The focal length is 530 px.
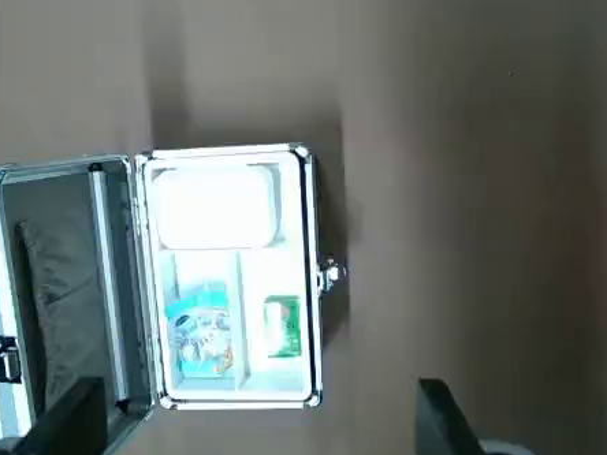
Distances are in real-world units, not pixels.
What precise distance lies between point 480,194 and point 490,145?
54mm

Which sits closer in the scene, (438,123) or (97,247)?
(97,247)

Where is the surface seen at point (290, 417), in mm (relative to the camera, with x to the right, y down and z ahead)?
(-16, 228, 641)

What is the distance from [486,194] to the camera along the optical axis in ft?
1.91

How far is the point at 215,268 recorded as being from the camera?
0.52 meters

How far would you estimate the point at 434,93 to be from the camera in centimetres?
56.6

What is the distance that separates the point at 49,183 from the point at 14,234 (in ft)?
0.18

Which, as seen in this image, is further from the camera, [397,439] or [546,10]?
[397,439]

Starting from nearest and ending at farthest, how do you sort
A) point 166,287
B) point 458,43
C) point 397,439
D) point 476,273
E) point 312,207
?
1. point 312,207
2. point 166,287
3. point 458,43
4. point 476,273
5. point 397,439

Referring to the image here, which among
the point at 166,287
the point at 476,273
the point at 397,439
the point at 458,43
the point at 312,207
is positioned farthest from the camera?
the point at 397,439

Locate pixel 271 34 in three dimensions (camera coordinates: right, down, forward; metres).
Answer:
(-0.035, -0.207, 0.562)

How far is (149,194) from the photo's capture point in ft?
1.59

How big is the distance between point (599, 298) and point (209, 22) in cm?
52.7

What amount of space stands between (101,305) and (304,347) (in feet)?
0.62

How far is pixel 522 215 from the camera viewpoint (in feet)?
1.92

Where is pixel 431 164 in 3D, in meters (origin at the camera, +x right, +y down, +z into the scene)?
(0.139, -0.069, 0.579)

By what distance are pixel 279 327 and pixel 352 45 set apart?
30.3 cm

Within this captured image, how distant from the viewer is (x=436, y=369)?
0.62 meters

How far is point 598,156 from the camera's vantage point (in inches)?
22.43

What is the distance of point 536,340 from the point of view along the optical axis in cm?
61.0

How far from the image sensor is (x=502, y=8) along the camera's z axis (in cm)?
54.7

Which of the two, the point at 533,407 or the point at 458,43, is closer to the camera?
the point at 458,43

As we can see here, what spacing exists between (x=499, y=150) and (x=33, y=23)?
0.53 meters
